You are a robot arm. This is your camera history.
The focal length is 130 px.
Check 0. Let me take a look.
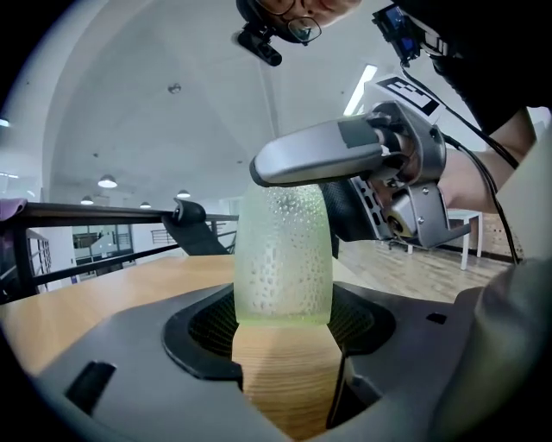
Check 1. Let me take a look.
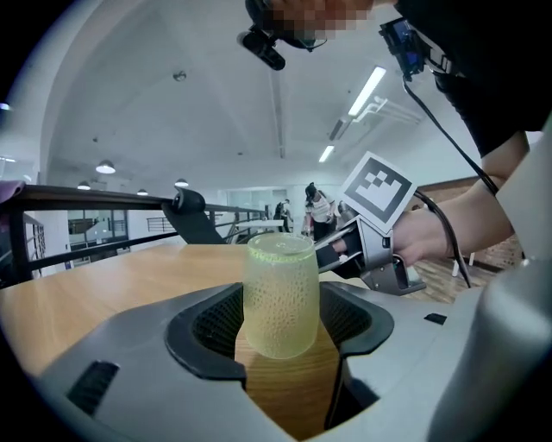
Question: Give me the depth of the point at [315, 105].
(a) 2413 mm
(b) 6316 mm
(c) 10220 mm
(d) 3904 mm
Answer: a

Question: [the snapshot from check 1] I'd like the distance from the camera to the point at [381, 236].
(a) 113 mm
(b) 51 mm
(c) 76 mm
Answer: a

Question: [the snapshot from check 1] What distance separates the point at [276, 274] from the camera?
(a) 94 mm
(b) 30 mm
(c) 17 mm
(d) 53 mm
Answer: a

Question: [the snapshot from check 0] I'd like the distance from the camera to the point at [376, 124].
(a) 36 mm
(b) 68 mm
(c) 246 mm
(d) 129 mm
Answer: b

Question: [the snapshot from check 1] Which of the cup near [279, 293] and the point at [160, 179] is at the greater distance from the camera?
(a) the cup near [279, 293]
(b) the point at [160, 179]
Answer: b

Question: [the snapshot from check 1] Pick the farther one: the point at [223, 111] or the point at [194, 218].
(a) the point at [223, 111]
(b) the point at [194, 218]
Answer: a

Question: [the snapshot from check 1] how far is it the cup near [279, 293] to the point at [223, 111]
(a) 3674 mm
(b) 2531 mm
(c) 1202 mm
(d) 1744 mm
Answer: a

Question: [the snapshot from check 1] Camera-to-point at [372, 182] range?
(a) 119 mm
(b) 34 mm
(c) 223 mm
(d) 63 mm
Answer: a

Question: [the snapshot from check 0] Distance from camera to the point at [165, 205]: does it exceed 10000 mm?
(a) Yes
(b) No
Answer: b

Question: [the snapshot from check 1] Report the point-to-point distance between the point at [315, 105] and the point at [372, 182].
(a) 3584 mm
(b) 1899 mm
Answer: a

